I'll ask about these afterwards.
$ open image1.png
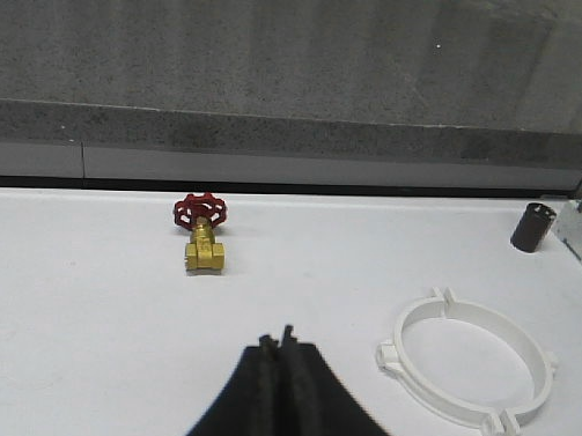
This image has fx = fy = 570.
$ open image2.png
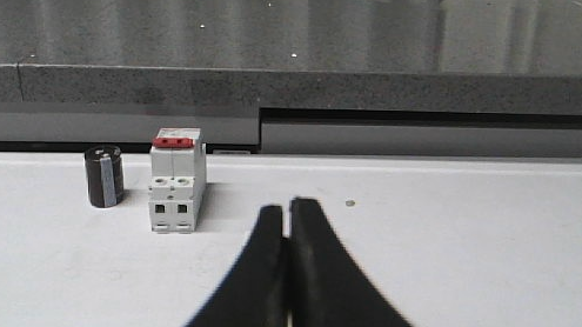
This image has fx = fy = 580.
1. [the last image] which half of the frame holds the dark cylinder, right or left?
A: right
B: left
B
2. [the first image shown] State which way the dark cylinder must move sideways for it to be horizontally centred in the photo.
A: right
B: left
B
